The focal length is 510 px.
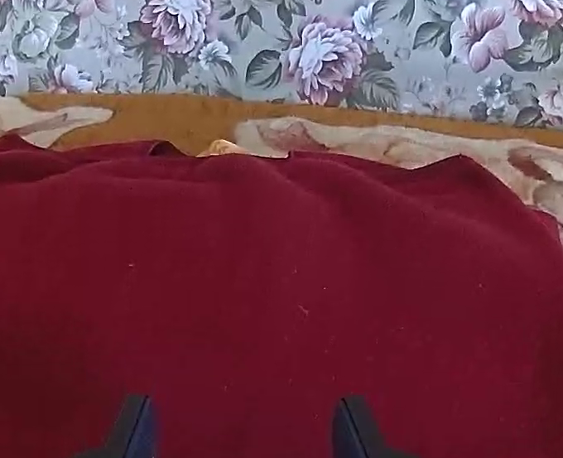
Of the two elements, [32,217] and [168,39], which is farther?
[168,39]

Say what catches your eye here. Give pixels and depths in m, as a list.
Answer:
- dark red garment (198, 321): 0.190 m

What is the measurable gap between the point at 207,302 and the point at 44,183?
5.41 inches

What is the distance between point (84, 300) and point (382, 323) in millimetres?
120

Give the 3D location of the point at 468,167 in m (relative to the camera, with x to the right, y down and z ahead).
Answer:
(0.104, -0.035, 0.271)

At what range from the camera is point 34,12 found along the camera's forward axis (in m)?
0.50

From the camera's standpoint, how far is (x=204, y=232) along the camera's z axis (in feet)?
0.75

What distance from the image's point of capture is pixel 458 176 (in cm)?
26.9

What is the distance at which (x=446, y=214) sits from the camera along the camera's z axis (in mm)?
233

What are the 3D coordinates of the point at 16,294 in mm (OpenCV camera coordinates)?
(-114, 27, 198)

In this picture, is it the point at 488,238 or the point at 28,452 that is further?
the point at 488,238

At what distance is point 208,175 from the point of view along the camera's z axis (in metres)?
0.27

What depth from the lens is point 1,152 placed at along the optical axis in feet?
0.97

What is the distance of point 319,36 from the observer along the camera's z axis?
470mm

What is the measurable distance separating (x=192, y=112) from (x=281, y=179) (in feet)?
0.79

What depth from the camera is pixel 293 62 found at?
481 millimetres

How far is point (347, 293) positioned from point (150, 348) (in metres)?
0.08

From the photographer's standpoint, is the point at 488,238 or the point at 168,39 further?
the point at 168,39
